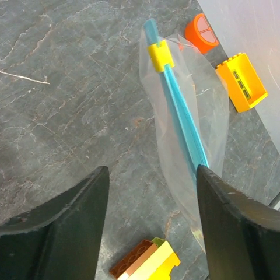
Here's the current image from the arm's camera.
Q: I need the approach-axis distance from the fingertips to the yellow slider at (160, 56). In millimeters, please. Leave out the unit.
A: 46
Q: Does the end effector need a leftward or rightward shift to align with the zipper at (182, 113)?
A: right
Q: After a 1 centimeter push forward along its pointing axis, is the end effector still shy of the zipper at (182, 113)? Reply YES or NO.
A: YES
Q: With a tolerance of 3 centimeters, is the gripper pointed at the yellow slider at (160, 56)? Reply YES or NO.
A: NO
